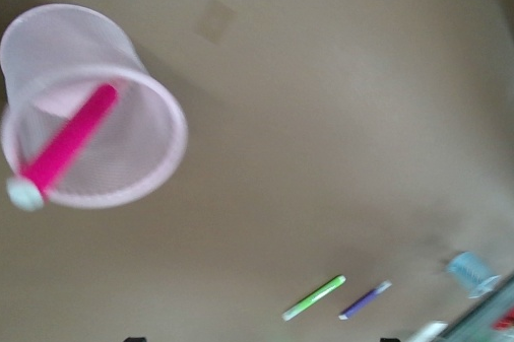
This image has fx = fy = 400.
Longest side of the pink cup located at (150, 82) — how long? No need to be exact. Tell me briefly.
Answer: It's 132 millimeters long.
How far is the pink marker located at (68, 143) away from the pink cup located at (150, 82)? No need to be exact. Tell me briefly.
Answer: Estimated: 60 millimeters.
